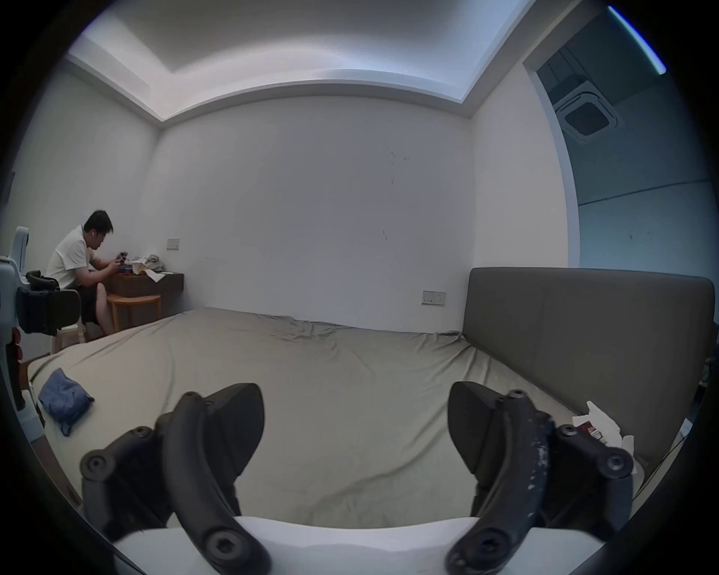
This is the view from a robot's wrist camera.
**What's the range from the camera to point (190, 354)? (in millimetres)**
About 660mm from the camera.

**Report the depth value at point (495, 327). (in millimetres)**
1002mm, roughly.

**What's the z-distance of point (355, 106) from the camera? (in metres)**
It's roughly 1.311m from the lens.

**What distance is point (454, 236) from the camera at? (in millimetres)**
I'd estimate 1404mm.

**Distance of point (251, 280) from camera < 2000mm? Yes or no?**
yes

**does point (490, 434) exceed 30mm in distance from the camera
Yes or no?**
yes

